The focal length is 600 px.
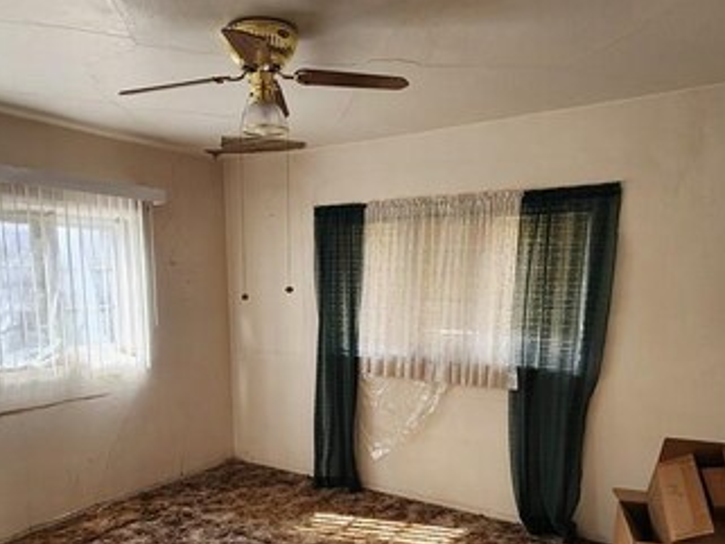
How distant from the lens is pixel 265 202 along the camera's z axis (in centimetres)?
418

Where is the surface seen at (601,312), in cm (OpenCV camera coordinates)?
(118, 24, 308)

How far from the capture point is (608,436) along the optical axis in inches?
121

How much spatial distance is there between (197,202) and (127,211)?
605mm

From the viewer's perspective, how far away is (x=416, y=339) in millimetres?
3585

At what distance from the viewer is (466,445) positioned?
347 centimetres

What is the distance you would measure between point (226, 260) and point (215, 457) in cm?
146

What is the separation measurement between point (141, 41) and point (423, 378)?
227cm

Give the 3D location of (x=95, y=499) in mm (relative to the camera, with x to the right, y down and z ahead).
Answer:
(-1640, 1403, 3344)

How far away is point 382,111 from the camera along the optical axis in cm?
319

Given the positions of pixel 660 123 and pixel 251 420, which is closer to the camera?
pixel 660 123

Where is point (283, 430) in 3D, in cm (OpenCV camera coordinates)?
(-59, 117, 417)

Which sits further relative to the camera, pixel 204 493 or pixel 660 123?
pixel 204 493

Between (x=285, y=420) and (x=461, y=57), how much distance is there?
8.78 ft

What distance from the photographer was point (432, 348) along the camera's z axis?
3533 mm

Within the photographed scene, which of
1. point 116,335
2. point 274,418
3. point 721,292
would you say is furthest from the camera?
point 274,418

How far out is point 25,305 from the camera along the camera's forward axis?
300 centimetres

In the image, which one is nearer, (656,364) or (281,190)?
(656,364)

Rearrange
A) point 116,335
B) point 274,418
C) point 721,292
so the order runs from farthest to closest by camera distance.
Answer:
1. point 274,418
2. point 116,335
3. point 721,292

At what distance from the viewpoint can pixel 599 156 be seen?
3.16 meters

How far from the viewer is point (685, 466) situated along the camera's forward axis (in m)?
2.52

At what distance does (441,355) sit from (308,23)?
1.99 metres

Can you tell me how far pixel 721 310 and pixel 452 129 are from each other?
163cm
